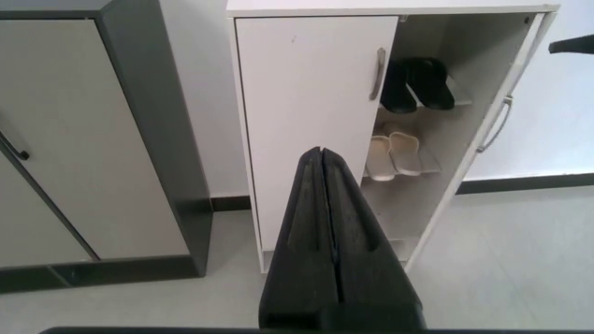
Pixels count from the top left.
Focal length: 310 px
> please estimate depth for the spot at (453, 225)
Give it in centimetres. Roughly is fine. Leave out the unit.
104
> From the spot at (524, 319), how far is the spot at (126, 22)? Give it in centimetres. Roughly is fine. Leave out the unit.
116
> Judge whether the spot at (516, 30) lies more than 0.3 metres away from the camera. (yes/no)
Yes
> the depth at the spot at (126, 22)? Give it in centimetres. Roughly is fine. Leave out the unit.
48
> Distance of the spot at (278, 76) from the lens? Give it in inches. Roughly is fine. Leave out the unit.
18
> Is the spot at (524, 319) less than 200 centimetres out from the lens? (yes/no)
Yes
